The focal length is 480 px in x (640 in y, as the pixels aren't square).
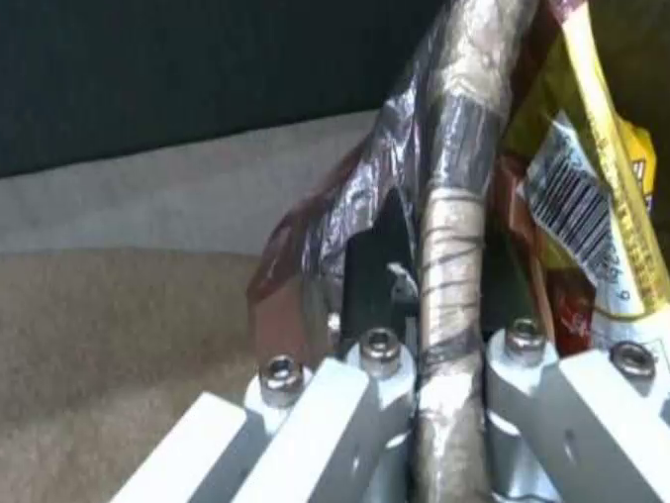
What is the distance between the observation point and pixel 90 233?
0.419m

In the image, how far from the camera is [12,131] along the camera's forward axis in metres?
0.237

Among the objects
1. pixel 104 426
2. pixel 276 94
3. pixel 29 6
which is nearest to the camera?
pixel 29 6

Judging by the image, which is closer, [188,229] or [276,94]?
[276,94]

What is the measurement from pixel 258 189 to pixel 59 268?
20.5 centimetres

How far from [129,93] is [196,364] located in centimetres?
20.6

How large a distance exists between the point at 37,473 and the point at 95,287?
11.8cm

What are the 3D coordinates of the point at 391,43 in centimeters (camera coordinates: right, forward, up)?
(3.0, 25.2, 8.3)

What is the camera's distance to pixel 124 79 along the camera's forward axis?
236 mm

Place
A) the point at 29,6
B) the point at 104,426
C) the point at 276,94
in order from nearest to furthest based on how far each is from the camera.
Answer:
the point at 29,6, the point at 276,94, the point at 104,426

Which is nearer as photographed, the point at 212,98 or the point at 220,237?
the point at 212,98

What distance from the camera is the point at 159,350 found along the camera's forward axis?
0.407 meters

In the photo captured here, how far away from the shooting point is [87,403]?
0.389m

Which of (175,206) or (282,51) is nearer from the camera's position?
(282,51)

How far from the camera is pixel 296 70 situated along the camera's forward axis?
0.251 meters

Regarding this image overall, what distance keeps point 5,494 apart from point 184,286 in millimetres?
167

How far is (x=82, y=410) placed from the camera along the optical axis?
1.270ft

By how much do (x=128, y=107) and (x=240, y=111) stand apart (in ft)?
0.180

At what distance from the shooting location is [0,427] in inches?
15.01

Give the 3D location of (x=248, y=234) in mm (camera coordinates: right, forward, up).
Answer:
(-72, 409, 11)

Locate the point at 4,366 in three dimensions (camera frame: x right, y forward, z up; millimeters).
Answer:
(-267, 402, -70)

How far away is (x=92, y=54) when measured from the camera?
0.745ft

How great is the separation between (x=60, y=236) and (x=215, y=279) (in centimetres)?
13.3
